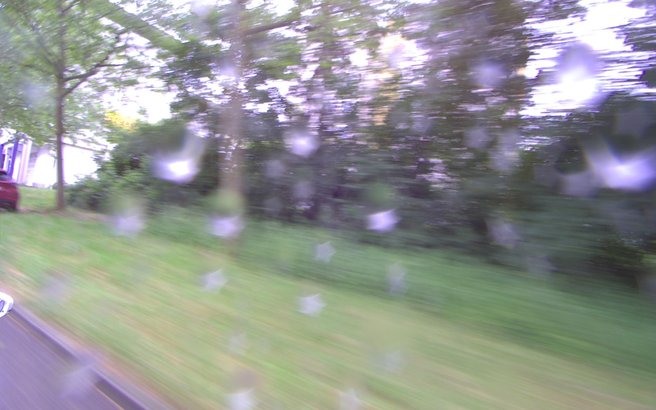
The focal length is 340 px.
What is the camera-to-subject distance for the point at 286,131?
13242 mm

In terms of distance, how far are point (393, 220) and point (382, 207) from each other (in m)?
0.80

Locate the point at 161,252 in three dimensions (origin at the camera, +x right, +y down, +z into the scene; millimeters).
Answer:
(-3293, 726, 6600)

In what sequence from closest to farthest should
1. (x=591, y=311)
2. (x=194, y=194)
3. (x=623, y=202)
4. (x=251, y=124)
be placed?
(x=591, y=311), (x=623, y=202), (x=251, y=124), (x=194, y=194)

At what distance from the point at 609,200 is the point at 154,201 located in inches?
603

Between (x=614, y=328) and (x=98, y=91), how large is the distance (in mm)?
18131

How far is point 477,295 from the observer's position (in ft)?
17.4

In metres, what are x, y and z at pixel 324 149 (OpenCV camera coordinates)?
(-0.19, -2.38, 12.82)

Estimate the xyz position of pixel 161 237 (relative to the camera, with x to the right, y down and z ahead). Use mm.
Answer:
(-4642, 624, 9289)

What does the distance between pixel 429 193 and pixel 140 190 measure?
13.5 m

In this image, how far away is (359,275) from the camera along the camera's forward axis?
6.48 m

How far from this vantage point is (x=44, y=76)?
1390 centimetres

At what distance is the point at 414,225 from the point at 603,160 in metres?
4.96

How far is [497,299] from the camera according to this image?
5053 millimetres

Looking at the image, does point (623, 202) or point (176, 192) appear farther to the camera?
point (176, 192)

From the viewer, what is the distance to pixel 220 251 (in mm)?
7170

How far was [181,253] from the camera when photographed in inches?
265

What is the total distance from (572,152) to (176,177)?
15019mm

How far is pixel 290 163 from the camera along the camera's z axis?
12239mm

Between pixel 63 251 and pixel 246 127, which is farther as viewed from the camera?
pixel 246 127

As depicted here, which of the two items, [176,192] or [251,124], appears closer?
[251,124]

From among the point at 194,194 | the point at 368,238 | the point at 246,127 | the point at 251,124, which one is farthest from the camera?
the point at 194,194

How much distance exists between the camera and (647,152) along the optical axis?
782cm
